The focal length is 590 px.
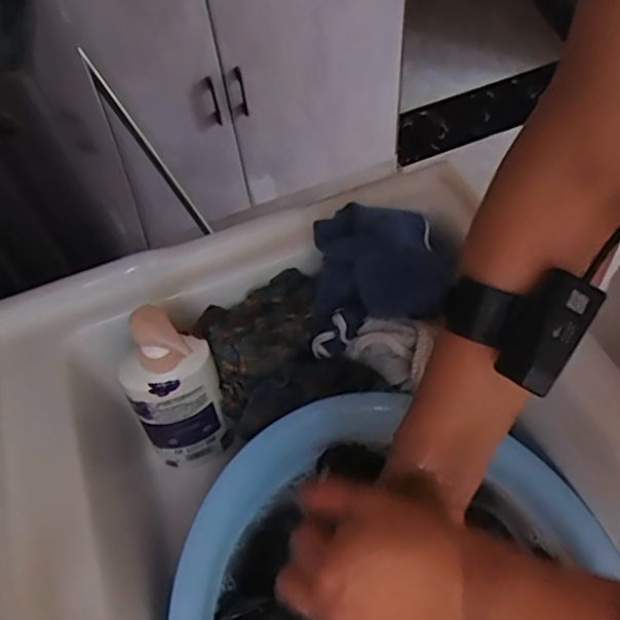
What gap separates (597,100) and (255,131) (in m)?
1.183

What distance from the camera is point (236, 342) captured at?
539mm

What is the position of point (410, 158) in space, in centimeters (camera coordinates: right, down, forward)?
(30.2, -45.7, 177.8)

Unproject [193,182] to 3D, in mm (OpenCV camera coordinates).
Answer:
(-284, -312, 1437)

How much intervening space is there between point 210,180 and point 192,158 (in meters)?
0.085

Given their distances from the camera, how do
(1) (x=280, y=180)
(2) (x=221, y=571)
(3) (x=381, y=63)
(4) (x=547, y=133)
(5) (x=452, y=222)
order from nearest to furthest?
(4) (x=547, y=133) < (2) (x=221, y=571) < (5) (x=452, y=222) < (3) (x=381, y=63) < (1) (x=280, y=180)

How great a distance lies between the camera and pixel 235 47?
1.186m

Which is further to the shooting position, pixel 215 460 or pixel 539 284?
pixel 215 460

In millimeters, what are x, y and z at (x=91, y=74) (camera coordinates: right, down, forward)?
(-379, -410, 1024)

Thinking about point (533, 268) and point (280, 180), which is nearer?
point (533, 268)

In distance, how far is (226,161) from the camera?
4.759 feet

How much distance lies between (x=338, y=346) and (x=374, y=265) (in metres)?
0.087

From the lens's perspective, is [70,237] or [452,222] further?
[70,237]

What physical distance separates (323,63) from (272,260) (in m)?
0.896

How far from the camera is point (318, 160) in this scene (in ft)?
5.096

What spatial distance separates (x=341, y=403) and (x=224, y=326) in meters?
0.130

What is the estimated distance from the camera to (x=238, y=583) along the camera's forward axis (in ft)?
1.675

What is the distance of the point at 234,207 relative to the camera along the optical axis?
1.559 metres

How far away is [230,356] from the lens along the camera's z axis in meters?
0.544

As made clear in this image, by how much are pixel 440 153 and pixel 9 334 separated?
1.518 meters

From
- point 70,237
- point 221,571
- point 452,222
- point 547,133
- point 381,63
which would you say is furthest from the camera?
point 381,63

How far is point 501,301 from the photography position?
0.365m

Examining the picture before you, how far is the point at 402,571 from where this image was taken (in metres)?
0.319
